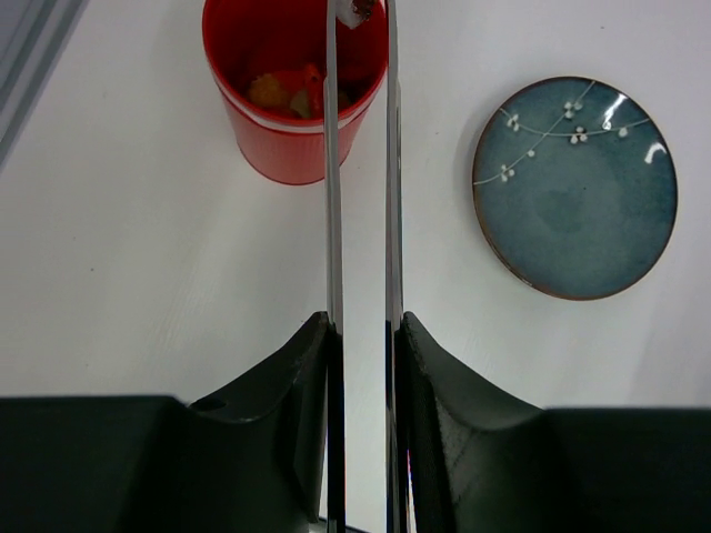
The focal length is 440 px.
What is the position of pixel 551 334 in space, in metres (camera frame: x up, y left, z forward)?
(-0.065, -0.185, 0.419)

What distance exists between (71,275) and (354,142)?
0.267 meters

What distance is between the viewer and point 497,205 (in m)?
0.400

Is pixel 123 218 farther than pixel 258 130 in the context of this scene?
Yes

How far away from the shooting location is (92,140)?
363 mm

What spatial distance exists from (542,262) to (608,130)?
15.1cm

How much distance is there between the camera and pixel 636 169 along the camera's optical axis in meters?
0.425

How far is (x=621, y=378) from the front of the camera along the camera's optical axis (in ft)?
1.406

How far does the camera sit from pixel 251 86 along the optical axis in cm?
34.6

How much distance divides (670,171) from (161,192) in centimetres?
47.6

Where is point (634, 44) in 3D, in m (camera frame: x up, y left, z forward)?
(0.231, -0.284, 0.446)

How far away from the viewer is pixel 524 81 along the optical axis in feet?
1.394

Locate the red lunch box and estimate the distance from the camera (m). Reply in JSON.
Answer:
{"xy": [291, 133], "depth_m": 0.254}

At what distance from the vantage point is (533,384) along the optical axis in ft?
1.360

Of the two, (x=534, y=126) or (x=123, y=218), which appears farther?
(x=534, y=126)

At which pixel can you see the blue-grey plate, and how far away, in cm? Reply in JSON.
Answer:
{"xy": [577, 183], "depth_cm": 42.1}

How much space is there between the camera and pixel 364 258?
1.294ft

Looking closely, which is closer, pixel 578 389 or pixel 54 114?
pixel 54 114

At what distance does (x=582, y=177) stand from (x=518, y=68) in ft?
0.409
